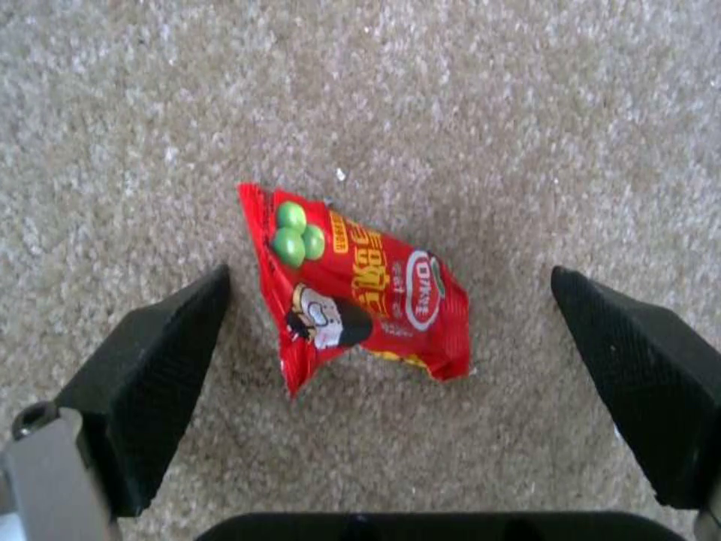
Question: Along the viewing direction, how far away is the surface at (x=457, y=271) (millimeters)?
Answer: 123 mm.

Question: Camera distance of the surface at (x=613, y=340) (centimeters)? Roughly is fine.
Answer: 9 cm.

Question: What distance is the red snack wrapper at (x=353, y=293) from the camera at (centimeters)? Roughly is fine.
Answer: 11 cm.

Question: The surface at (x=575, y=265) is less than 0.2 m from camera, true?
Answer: Yes.

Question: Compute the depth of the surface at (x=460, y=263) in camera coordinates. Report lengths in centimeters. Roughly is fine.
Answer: 12 cm.

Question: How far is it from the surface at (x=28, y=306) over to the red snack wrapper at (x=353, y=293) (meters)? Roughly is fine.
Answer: 0.09 m.

